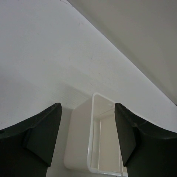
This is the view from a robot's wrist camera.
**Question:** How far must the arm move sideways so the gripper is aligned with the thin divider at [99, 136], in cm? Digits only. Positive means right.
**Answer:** +1.6

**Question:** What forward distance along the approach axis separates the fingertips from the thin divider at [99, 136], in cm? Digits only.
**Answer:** 5.7

